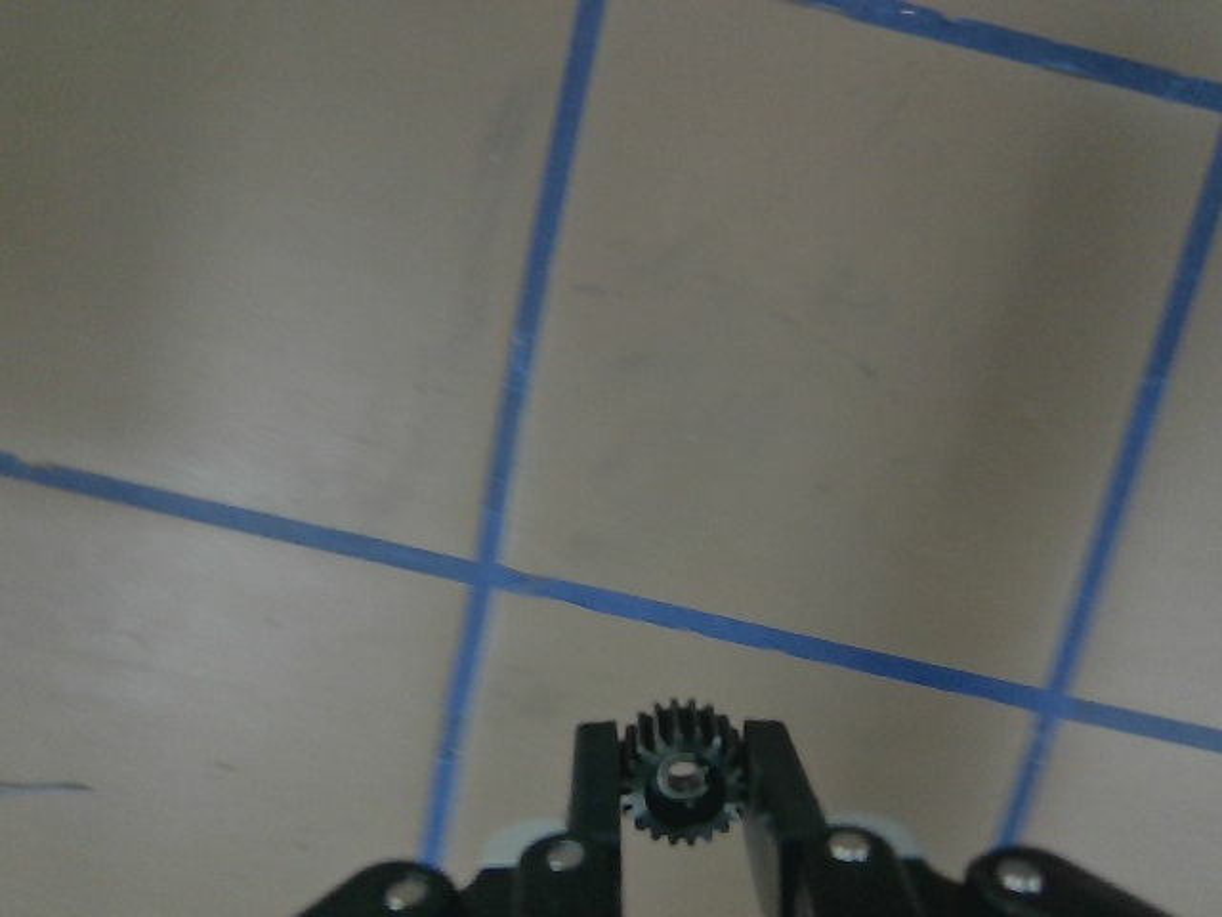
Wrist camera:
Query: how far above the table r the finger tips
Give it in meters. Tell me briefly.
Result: To bring its tips level with the table, the hand must descend 0.197 m.
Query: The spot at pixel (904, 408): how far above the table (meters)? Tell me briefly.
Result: The spot at pixel (904, 408) is 0.000 m above the table.
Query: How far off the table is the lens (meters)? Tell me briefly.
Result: The lens's height over the table is 0.343 m.
